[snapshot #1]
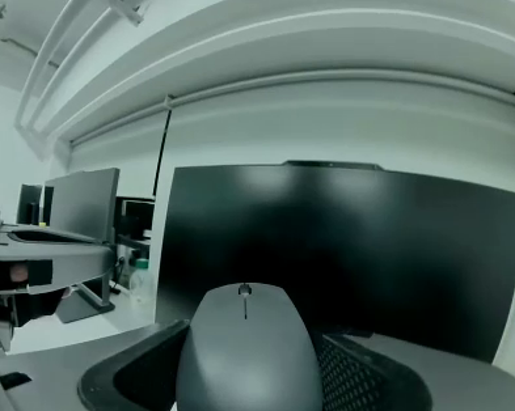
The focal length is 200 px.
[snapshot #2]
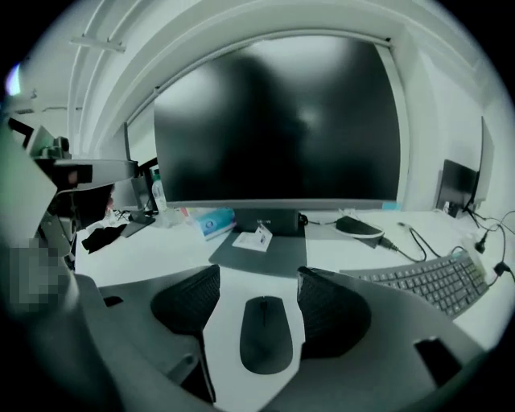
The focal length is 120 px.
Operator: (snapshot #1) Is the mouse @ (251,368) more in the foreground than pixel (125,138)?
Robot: Yes
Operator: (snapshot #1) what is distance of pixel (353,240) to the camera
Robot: 21.2 cm
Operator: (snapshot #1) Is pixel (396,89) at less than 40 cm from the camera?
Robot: No
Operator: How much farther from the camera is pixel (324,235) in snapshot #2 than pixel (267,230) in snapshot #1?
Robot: 3.9 cm
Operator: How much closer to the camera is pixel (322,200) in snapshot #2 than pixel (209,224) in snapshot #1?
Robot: 10.6 cm
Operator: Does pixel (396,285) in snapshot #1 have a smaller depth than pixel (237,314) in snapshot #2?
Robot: No
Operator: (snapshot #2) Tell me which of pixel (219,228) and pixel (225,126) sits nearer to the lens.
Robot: Pixel (225,126)
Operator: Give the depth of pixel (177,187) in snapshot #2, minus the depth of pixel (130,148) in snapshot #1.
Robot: -90.5 cm
